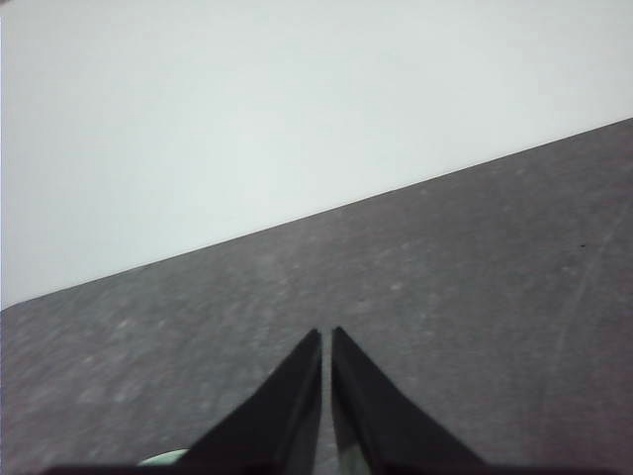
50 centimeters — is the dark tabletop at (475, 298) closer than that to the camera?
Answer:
Yes
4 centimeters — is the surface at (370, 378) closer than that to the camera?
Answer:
No
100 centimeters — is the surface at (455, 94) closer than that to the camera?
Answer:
Yes
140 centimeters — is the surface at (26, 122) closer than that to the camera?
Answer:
Yes
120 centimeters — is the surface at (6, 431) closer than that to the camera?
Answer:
Yes
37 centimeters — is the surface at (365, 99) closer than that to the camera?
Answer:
No
